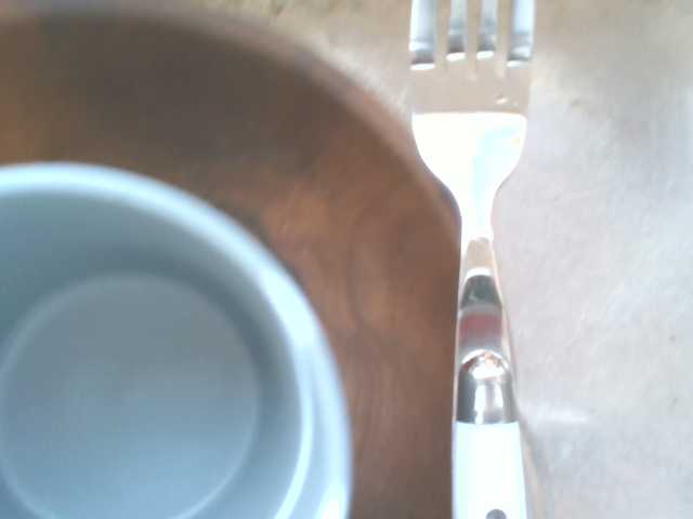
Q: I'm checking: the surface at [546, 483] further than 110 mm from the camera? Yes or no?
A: Yes.
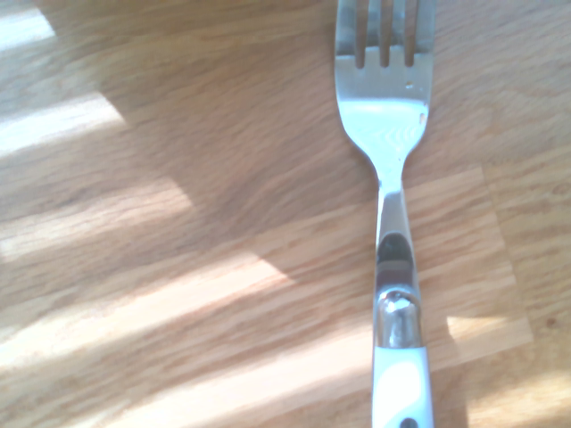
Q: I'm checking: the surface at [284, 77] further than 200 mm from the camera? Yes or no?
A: No.
